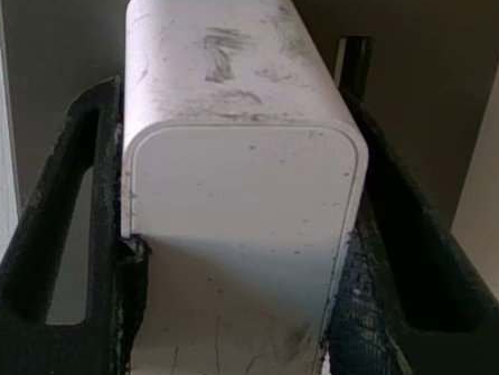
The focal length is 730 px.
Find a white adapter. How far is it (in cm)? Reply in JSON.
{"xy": [244, 144], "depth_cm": 9.1}
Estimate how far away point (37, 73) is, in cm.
13.3
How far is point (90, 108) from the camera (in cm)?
12.2
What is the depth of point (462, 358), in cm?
7.6
